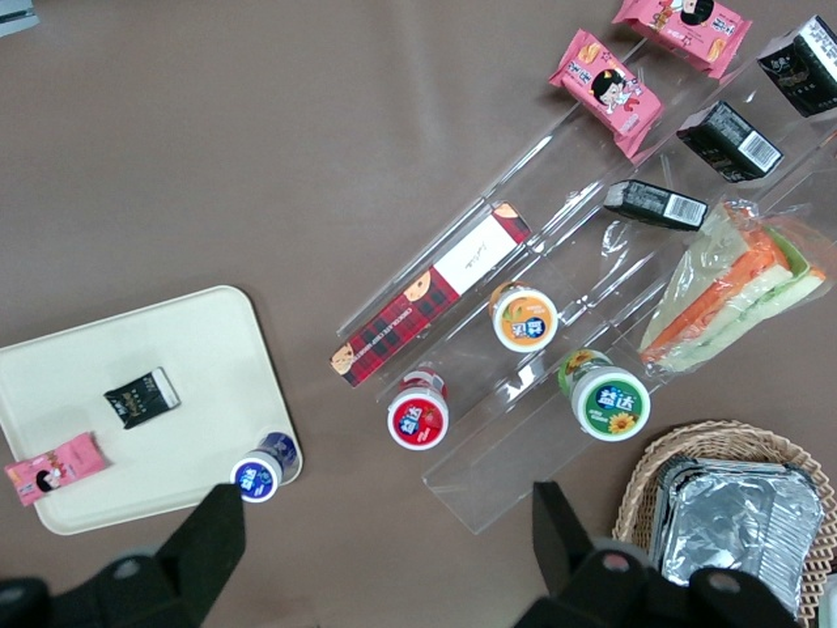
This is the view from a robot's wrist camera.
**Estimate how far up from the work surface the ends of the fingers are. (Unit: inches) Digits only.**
17.9

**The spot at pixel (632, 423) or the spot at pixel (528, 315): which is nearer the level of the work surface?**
spot at pixel (528, 315)

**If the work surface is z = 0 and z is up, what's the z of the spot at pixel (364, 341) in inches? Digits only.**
4.4

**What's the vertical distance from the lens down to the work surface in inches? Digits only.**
23.6

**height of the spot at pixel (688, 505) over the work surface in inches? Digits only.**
2.8

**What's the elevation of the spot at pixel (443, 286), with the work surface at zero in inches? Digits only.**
4.4

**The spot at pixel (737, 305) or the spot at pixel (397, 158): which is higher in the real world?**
spot at pixel (737, 305)

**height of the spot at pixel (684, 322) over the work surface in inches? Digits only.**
7.8

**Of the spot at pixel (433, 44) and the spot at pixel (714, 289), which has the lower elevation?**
spot at pixel (433, 44)

